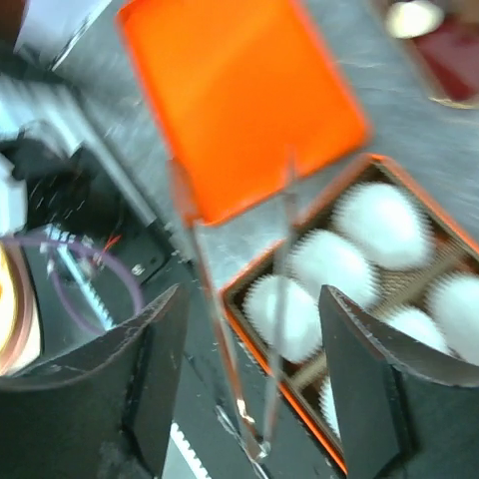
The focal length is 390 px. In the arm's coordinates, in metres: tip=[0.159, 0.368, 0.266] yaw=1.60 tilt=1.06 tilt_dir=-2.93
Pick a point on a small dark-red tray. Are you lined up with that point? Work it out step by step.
Small dark-red tray: pixel (470, 72)
Spot straight below the gripper: (335, 299)
Offset right in the picture ≈ 0.137 m
Offset up in the picture ≈ 0.212 m
Picture right, in the arm's axes = (cos(yaw), sin(yaw)) = (cos(1.60), sin(1.60)) = (-0.029, 1.000)
Picture up, in the arm's axes = (-sin(yaw), cos(yaw)) = (-1.000, -0.029)
Move = offset right · picture right + offset up · picture up = 0.137 · (-0.029, 1.000) + 0.212 · (-1.000, -0.029) = (-0.216, 0.131) m
Goal = tip + move = (0.159, 0.368) + (-0.216, 0.131) = (-0.057, 0.499) m
Distance to move = √((-0.216)² + 0.131²) = 0.253 m
Lined up (within 0.02 m)? 0.253 ≥ 0.02, so no
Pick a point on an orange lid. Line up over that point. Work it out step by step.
Orange lid: pixel (245, 90)
Spot straight below the gripper: (335, 299)
Offset right in the picture ≈ -0.091 m
Offset up in the picture ≈ 0.237 m
Picture right, in the arm's axes = (cos(yaw), sin(yaw)) = (cos(1.60), sin(1.60)) = (-0.029, 1.000)
Picture up, in the arm's axes = (-sin(yaw), cos(yaw)) = (-1.000, -0.029)
Move = offset right · picture right + offset up · picture up = -0.091 · (-0.029, 1.000) + 0.237 · (-1.000, -0.029) = (-0.234, -0.098) m
Goal = tip + move = (0.159, 0.368) + (-0.234, -0.098) = (-0.075, 0.270) m
Distance to move = √((-0.234)² + (-0.098)²) = 0.254 m
Lined up before the move (within 0.02 m)? 0.254 ≥ 0.02, so no
